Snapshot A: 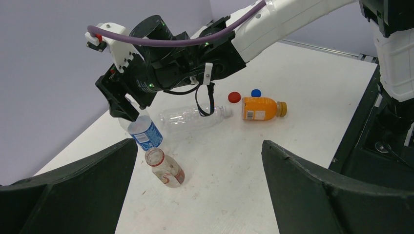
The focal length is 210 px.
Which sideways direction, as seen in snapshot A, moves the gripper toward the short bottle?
Left
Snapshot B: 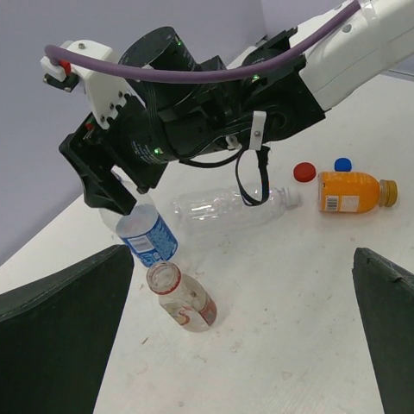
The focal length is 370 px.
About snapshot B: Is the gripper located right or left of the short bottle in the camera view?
Right
